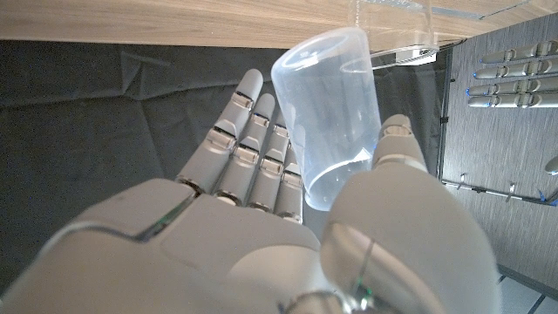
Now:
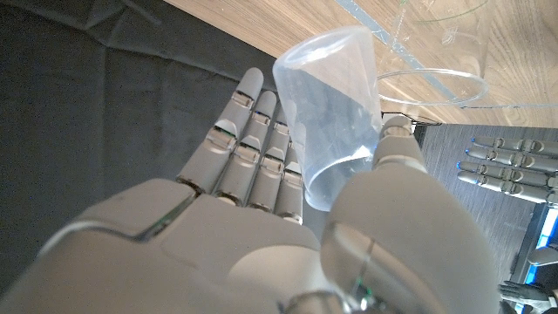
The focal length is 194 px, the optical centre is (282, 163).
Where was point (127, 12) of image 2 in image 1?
[145, 66]
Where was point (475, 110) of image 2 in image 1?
[498, 14]
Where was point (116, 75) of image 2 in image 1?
[154, 119]
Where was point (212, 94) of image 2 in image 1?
[226, 104]
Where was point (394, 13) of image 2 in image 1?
out of view
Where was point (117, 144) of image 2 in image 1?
[172, 170]
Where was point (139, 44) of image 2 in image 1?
[161, 88]
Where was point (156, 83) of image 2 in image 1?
[182, 113]
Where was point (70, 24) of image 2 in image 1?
[113, 95]
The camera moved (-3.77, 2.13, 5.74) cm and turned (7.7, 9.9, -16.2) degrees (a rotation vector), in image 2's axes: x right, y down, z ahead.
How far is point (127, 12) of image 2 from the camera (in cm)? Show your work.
In image 1: (145, 66)
Lens distortion: small, but non-square pixels can throw off triangulation
Depth by eye ~ 35.9 cm
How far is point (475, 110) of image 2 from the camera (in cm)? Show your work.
In image 1: (498, 14)
Lens distortion: small, but non-square pixels can throw off triangulation
Depth by eye ~ 54.7 cm
